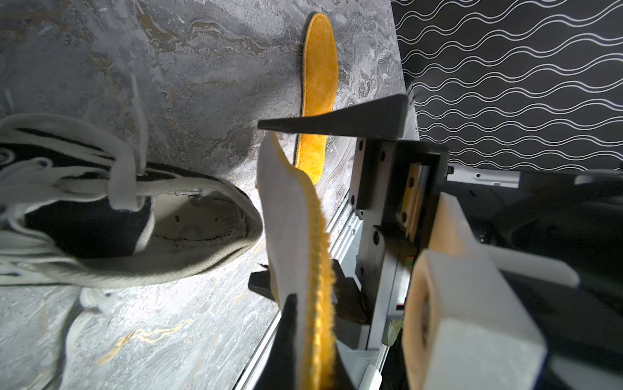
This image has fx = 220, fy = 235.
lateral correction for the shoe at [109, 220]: 11.9 cm to the left
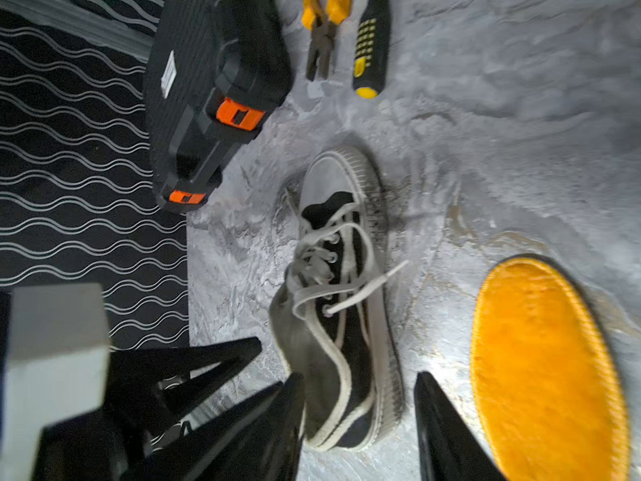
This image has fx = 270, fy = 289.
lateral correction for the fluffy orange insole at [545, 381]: 11.2 cm to the right
